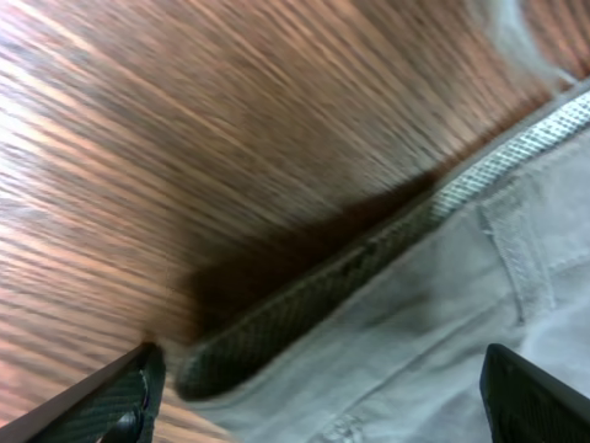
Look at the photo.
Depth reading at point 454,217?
Approximately 10.2 centimetres.
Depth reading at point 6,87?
Approximately 6.6 centimetres.
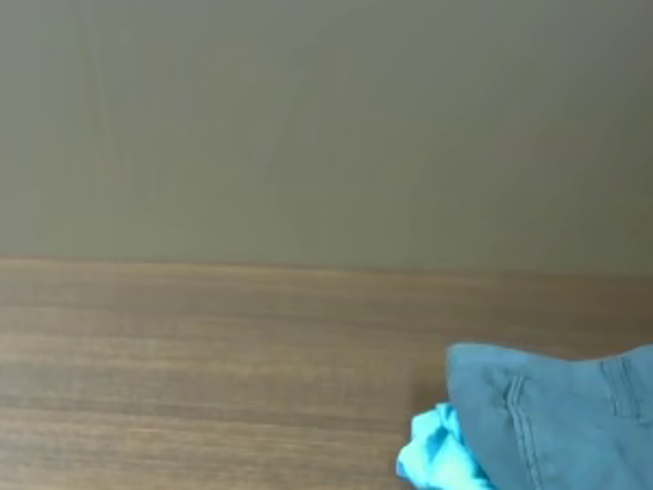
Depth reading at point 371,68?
Approximately 55.6 centimetres.
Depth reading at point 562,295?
Approximately 58.6 centimetres.
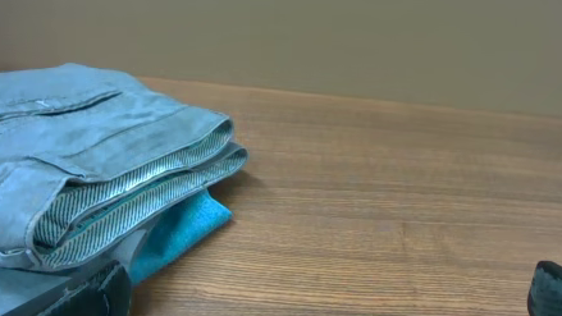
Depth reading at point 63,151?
Approximately 29.5 centimetres.
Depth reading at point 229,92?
Approximately 59.6 centimetres.
